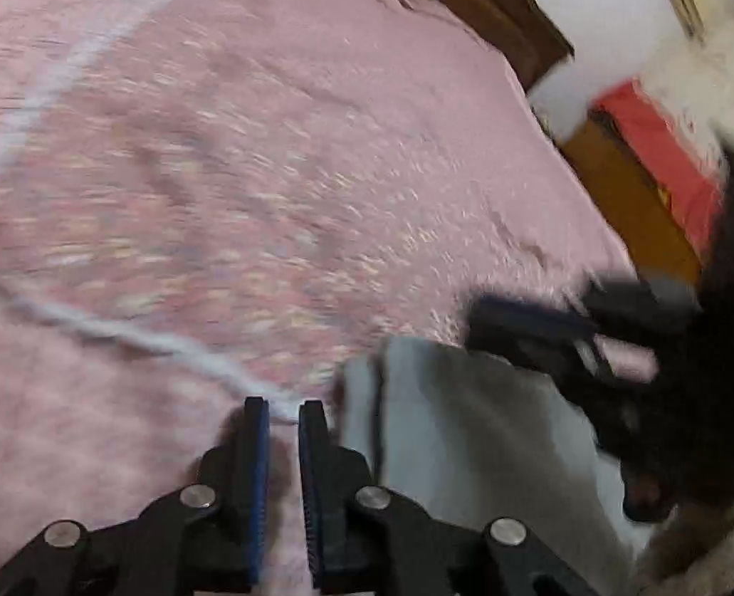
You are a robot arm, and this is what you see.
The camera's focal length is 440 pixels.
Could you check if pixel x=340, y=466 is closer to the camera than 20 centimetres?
yep
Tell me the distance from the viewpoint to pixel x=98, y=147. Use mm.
Its depth is about 120 millimetres.
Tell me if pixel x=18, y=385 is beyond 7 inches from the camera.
nope
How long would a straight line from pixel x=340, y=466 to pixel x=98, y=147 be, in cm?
About 12.6 centimetres apart.
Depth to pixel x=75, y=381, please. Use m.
Around 0.085 metres.
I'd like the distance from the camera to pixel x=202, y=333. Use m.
0.115 metres from the camera.
